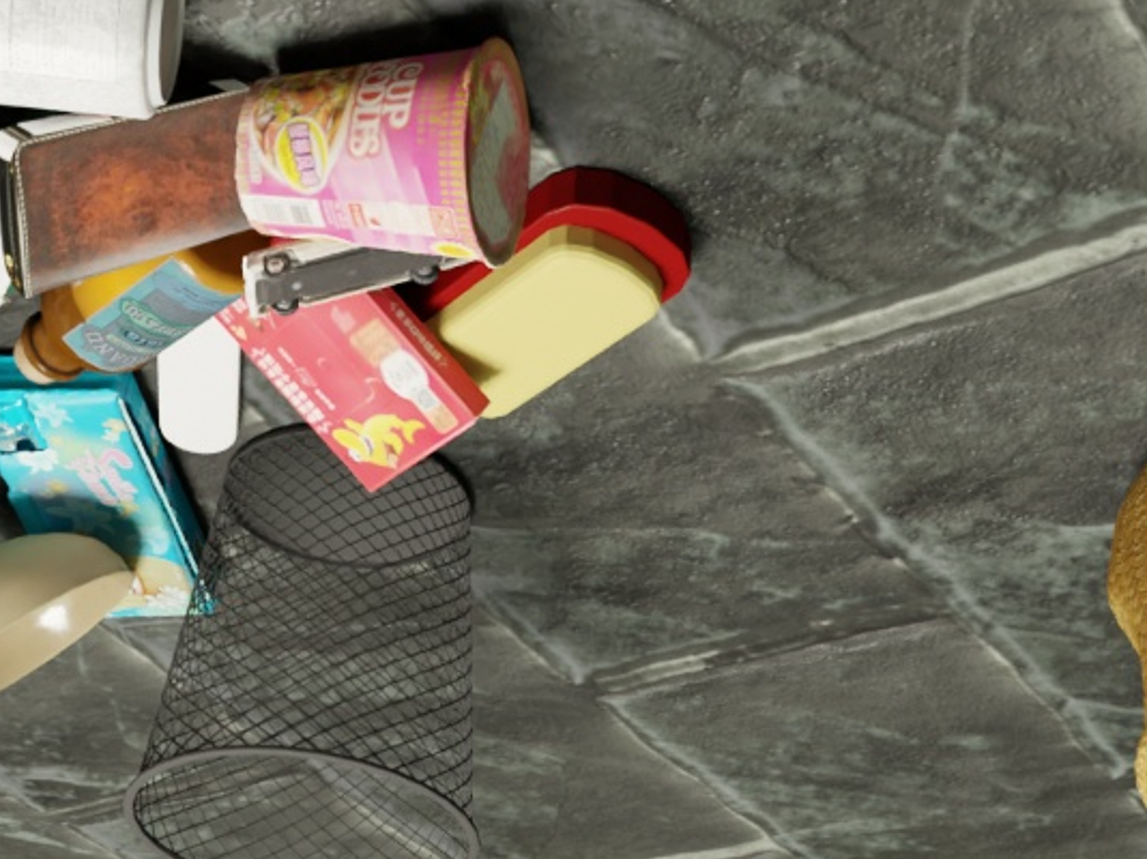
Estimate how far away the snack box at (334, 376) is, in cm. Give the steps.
Opposite edges: (236, 301), (397, 477)
Actual size parallel to the image plane: about 11.7 cm
Size in pixels = sqrt((397 - 236)^2 + (477 - 301)^2) = 239 px
Focal length: about 1970 px
Distance = focal length * actual size / size in pixels = 1970 * 11.7 / 239 = 96.4 cm
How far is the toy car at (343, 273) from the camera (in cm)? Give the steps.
Opposite edges: (246, 303), (446, 261)
Actual size parallel to the image plane: about 9.4 cm
Size in pixels = sqrt((446 - 246)^2 + (303 - 261)^2) = 204 px
Distance = focal length * actual size / size in pixels = 1970 * 9.4 / 204 = 90.8 cm
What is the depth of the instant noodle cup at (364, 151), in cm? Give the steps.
Opposite edges: (235, 151), (530, 151)
Actual size parallel to the image plane: about 12.7 cm
Size in pixels = 530 - 235 = 295 px
Distance = focal length * actual size / size in pixels = 1970 * 12.7 / 295 = 84.8 cm
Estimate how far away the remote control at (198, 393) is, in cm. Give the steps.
Opposite edges: (205, 321), (213, 455)
Actual size parallel to the image plane: about 7.1 cm
Size in pixels = sqrt((213 - 205)^2 + (455 - 321)^2) = 134 px
Distance = focal length * actual size / size in pixels = 1970 * 7.1 / 134 = 104.4 cm
